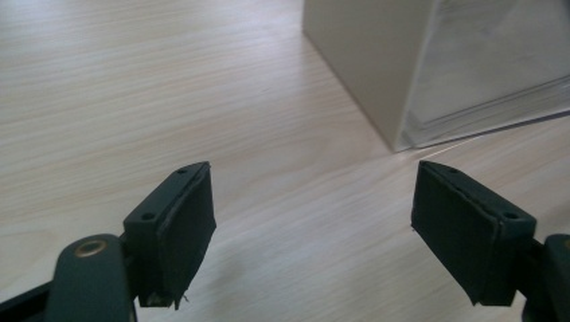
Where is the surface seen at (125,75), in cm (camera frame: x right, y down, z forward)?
(-10.3, -5.5, 18.7)

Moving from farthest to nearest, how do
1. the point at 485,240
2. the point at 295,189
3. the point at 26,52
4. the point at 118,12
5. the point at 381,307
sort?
the point at 118,12 → the point at 26,52 → the point at 295,189 → the point at 381,307 → the point at 485,240

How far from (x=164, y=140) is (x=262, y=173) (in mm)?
58

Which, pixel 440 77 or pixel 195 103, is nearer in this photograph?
pixel 195 103

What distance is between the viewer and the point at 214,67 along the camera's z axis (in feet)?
0.64

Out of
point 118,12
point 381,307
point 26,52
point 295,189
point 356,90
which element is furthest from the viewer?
point 118,12

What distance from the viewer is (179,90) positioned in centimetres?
18.1

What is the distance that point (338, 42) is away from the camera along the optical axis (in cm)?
17.8

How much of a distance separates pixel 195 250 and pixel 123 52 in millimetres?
175

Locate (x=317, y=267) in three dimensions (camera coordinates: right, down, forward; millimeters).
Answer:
(14, 46, 126)

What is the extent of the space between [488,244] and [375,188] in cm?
8.1

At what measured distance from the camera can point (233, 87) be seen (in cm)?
18.4

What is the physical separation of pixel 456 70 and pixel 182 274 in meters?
0.21

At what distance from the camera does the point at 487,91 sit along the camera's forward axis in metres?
0.19

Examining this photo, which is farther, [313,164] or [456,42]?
[456,42]

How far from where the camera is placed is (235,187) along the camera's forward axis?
146mm

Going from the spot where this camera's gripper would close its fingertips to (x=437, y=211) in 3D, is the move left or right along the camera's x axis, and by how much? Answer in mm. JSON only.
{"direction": "right", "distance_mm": 36}

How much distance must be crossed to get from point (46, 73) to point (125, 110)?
6.7cm

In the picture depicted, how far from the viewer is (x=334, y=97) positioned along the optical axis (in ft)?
0.60

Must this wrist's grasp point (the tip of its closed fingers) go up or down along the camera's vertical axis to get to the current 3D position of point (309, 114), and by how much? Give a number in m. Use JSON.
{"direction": "up", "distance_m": 0.035}

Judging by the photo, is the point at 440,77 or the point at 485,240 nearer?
the point at 485,240

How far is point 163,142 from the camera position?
15.9cm

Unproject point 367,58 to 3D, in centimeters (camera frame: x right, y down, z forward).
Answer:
(4.4, -5.5, 15.6)

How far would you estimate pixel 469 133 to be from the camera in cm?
17.2

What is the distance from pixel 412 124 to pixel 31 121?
0.711 ft

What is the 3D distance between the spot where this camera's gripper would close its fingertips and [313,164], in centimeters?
4.3

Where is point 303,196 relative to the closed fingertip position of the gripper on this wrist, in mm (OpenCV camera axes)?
(-1, 10, 31)
